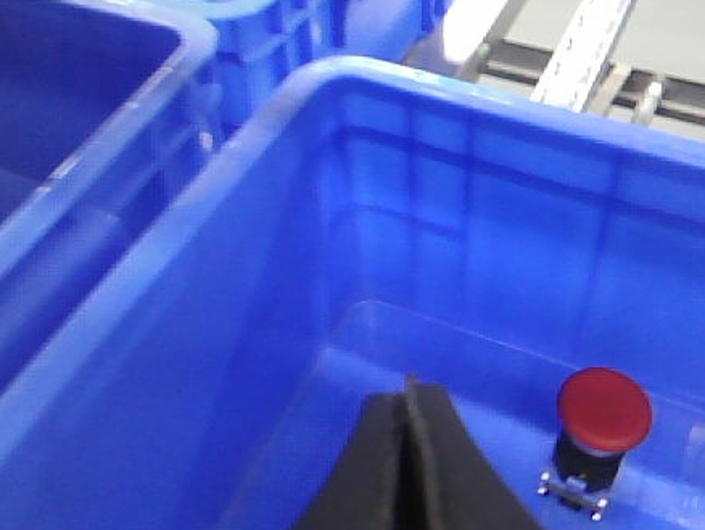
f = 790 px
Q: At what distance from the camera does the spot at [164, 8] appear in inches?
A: Approximately 15.3 in.
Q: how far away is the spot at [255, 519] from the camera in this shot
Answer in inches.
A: I'd say 15.1 in.
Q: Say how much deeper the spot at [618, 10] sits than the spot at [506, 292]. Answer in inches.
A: Around 11.0 in deeper.
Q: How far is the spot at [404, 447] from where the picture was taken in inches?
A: 3.8 in from the camera.
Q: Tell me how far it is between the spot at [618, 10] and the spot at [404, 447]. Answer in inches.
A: It comes to 26.7 in.
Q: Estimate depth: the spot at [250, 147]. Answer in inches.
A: The camera is 12.7 in from the spot at [250, 147].
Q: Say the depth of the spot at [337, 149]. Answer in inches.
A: I'd say 14.9 in.
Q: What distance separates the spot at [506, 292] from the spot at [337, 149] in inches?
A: That's roughly 4.5 in.
